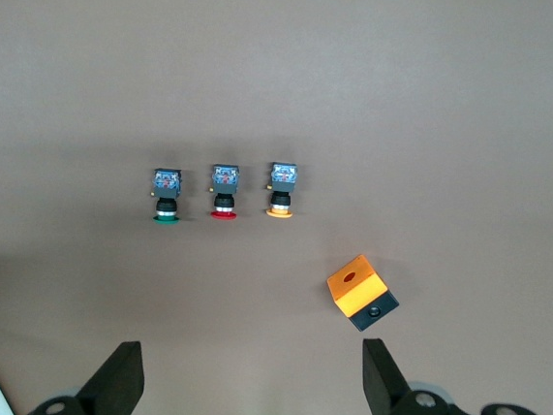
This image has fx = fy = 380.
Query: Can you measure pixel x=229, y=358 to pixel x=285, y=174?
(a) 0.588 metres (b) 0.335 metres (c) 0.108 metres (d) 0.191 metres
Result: b
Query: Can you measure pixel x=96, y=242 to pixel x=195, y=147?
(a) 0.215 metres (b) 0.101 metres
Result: a
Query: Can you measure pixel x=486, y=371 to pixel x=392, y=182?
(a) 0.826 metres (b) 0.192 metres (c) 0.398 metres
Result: c
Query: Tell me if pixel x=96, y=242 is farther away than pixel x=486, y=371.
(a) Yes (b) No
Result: b
